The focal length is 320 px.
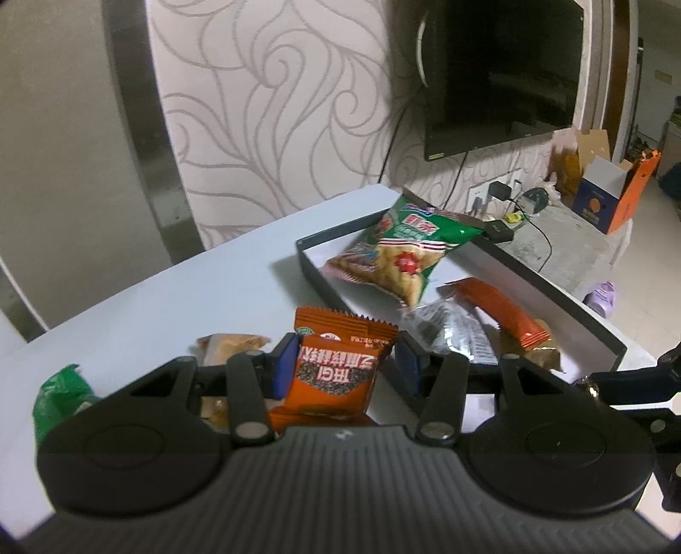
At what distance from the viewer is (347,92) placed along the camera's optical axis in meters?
0.507

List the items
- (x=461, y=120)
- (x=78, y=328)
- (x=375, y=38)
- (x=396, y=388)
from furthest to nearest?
(x=461, y=120)
(x=375, y=38)
(x=78, y=328)
(x=396, y=388)

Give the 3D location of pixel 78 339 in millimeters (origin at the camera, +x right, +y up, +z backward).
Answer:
(-317, -90, -266)

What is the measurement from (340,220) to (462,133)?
0.389m

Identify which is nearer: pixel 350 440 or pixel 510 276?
pixel 350 440

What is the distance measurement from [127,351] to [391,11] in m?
0.668

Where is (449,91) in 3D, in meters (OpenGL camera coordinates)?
(0.203, 0.335, -0.527)

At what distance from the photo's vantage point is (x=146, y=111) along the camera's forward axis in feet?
0.979

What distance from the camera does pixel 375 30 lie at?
18.09 inches

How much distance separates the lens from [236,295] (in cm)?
32.1

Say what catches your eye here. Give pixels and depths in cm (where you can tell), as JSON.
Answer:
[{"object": "orange snack packet", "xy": [341, 375], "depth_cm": 13.0}, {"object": "black tray", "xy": [333, 288]}, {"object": "dark screen", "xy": [497, 72], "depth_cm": 56.9}, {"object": "green packet", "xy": [55, 396]}, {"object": "tan packet", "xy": [229, 343], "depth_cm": 22.5}]

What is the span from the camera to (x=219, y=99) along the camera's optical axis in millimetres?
397

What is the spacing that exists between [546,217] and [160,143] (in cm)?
126.2

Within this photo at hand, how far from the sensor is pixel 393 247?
10.80 inches

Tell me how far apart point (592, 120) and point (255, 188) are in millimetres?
1723

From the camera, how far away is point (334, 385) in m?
0.128

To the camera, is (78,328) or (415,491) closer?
(415,491)

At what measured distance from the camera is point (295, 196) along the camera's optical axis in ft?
1.864
